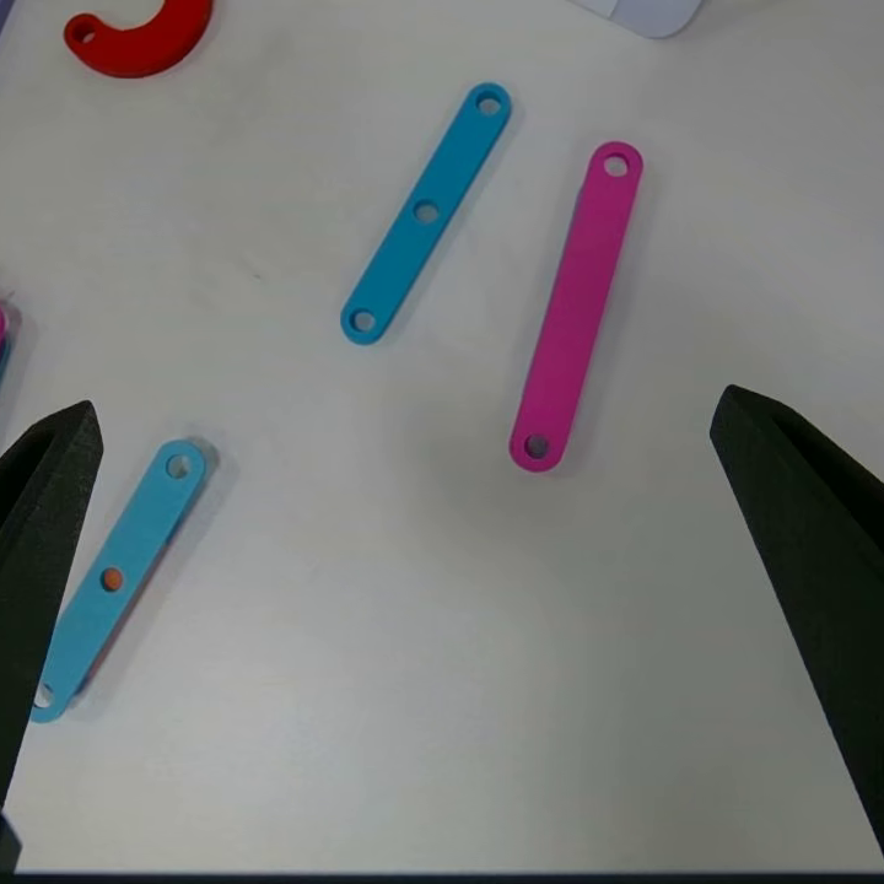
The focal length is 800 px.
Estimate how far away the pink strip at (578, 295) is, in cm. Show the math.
Actual span ≈ 13.3 cm
Edge pixels: (530, 470), (621, 143)
Span in pixels = √((621 - 530)² + (470 - 143)²) = 339 px
Depth = focal length × actual span / span in pixels = 800 × 13.3 / 339 = 31.4 cm
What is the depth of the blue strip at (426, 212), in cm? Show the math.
Actual span ≈ 12.1 cm
Edge pixels: (352, 341), (500, 87)
Span in pixels = √((500 - 352)² + (341 - 87)²) = 294 px
Depth = focal length × actual span / span in pixels = 800 × 12.1 / 294 = 32.9 cm
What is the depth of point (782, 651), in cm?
28.9
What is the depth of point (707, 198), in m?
0.315
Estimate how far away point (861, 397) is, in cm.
29.9
